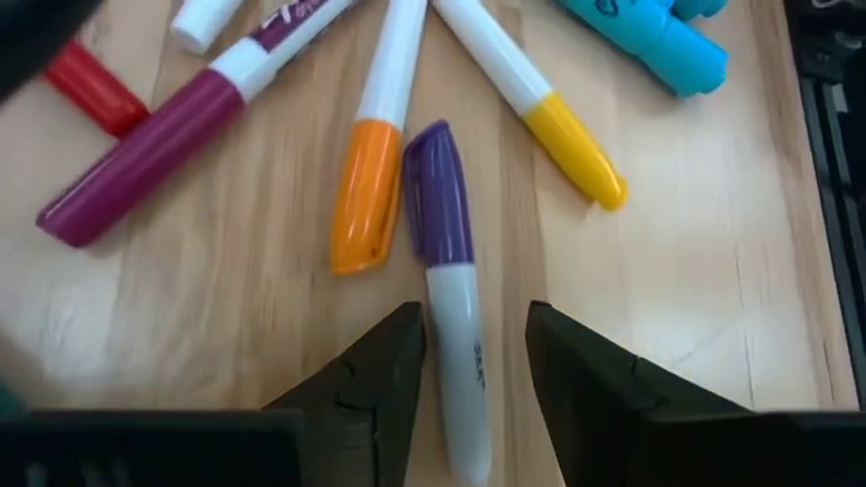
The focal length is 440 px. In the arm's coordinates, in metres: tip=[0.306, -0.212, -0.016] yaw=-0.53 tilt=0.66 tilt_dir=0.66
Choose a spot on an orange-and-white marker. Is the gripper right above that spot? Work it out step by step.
Orange-and-white marker: at (368, 198)
Where the gripper would land: (476, 323)
Gap right in the image: about -0.029 m
Gap up in the image: about 0.026 m
Image right, in the arm's axes = (cos(yaw), sin(yaw)) = (cos(-0.53), sin(-0.53)) = (0.863, -0.506)
Image up, in the arm's axes = (-sin(yaw), cos(yaw)) = (0.506, 0.863)
Move = gap right * image right + gap up * image up = -0.029 * (0.863, -0.506) + 0.026 * (0.506, 0.863) = (-0.012, 0.037) m
New position = tip + move = (0.306, -0.212) + (-0.012, 0.037) = (0.294, -0.175) m
Length of the move = sqrt((-0.012)^2 + 0.037^2) = 0.039 m
Lined up (within 0.02 m)? 0.039 >= 0.02, so no
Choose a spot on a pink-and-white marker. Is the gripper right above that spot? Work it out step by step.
Pink-and-white marker: at (209, 102)
Where the gripper would land: (476, 323)
Gap right in the image: about -0.063 m
Gap up in the image: about 0.042 m
Image right, in the arm's axes = (cos(yaw), sin(yaw)) = (cos(-0.53), sin(-0.53)) = (0.863, -0.506)
Image up, in the arm's axes = (-sin(yaw), cos(yaw)) = (0.506, 0.863)
Move = gap right * image right + gap up * image up = -0.063 * (0.863, -0.506) + 0.042 * (0.506, 0.863) = (-0.033, 0.068) m
New position = tip + move = (0.306, -0.212) + (-0.033, 0.068) = (0.273, -0.144) m
Length of the move = sqrt((-0.033)^2 + 0.068^2) = 0.076 m
Lined up (within 0.02 m)? 0.076 >= 0.02, so no
